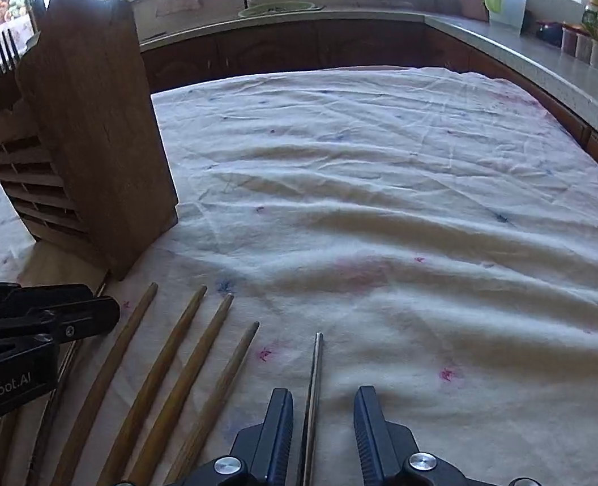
The spot at pixel <62, 242> — depth? Round it.

Approx. 20 cm.

What's the camera depth reading for the spot at pixel <35, 195>? Round it.

Approx. 17 cm.

Depth of the spot at pixel <186, 345> from the viewer? Round it.

Approx. 14 cm.

